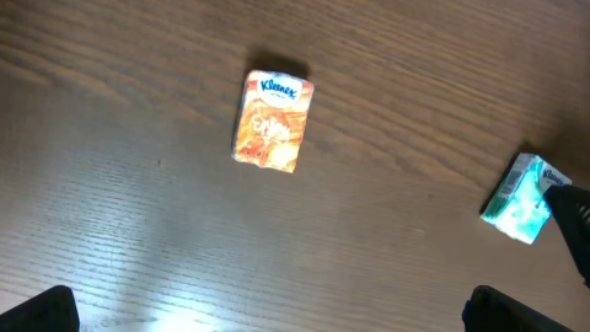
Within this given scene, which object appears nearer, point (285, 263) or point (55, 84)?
point (55, 84)

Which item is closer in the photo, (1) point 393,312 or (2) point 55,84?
(2) point 55,84

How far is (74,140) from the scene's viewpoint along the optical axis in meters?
0.306

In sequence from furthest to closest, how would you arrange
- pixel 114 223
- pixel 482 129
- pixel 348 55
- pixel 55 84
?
pixel 482 129, pixel 348 55, pixel 114 223, pixel 55 84

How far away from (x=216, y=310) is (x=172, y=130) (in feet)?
0.553

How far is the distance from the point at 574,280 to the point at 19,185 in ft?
1.864

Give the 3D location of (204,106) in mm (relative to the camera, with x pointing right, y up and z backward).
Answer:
(-76, 49, -328)

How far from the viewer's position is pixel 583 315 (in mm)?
477

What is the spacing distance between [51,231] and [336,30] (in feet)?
0.958

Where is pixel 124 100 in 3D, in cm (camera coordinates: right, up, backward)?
(-13.7, 5.3, -31.1)

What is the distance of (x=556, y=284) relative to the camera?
45.9 centimetres

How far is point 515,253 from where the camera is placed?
1.434 feet

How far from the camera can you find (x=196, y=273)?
0.350 m

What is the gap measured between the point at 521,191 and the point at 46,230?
0.430m

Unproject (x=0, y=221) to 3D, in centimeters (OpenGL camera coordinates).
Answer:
(-23.6, -4.5, -30.1)

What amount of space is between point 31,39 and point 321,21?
22.9 centimetres

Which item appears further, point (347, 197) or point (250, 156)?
point (347, 197)

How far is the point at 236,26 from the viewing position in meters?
0.324

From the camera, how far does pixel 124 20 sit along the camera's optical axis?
301 millimetres

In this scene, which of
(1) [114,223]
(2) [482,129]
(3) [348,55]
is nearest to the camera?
(1) [114,223]

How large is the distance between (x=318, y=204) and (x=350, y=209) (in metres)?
0.032

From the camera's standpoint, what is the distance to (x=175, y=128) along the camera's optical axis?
1.066 ft

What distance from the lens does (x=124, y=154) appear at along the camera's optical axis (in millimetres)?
318
